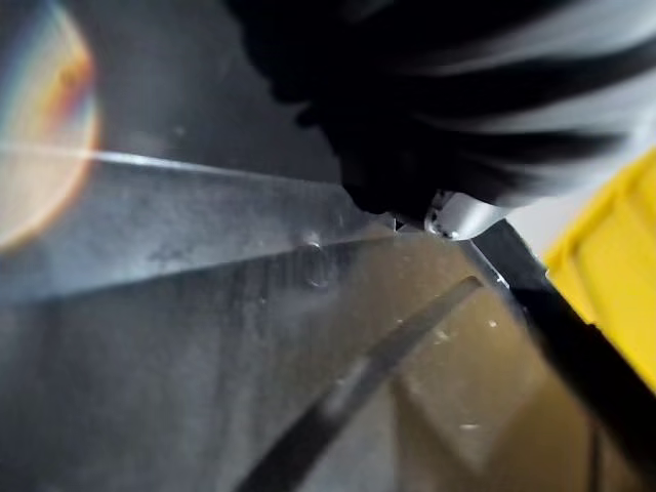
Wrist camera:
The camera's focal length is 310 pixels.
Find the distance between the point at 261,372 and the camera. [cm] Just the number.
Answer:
6.3
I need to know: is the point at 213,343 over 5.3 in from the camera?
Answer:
no
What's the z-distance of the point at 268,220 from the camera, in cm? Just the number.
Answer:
8.6
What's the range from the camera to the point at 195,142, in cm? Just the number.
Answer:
7.4
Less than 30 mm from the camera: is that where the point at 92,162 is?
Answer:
no
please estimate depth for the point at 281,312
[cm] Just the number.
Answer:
7.7
